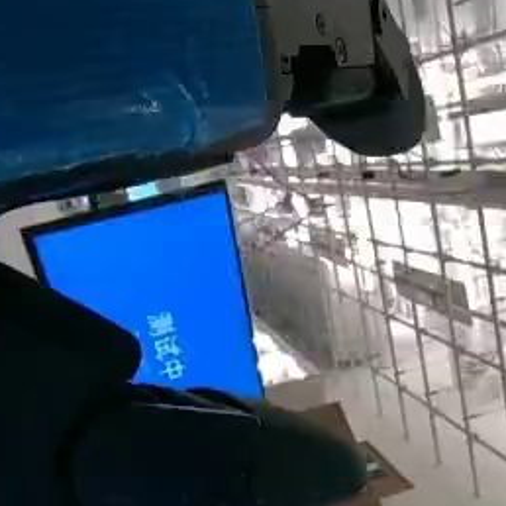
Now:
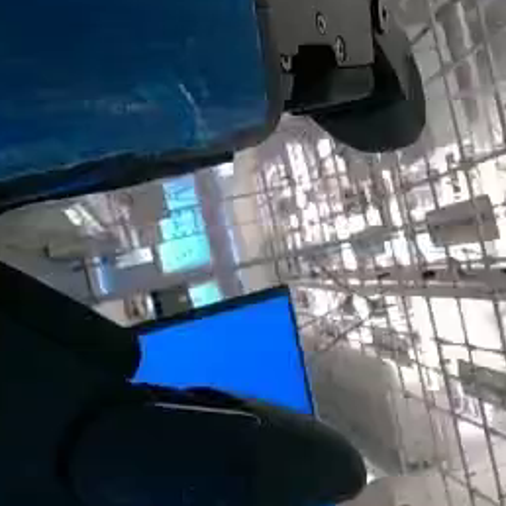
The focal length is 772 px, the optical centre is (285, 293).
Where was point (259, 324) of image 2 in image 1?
[196, 221]
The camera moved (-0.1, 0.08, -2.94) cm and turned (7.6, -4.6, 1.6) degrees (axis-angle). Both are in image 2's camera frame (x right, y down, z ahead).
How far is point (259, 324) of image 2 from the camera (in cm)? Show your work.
Same point in image 1: (196, 221)
Lens distortion: small
Without the rotation = (196, 221) rotated by (-7.6, 4.6, -1.6) degrees = (258, 325)
Parallax in x = 258 - 259 = -1 px, too small to triangulate
Depth ≈ 139.0 cm
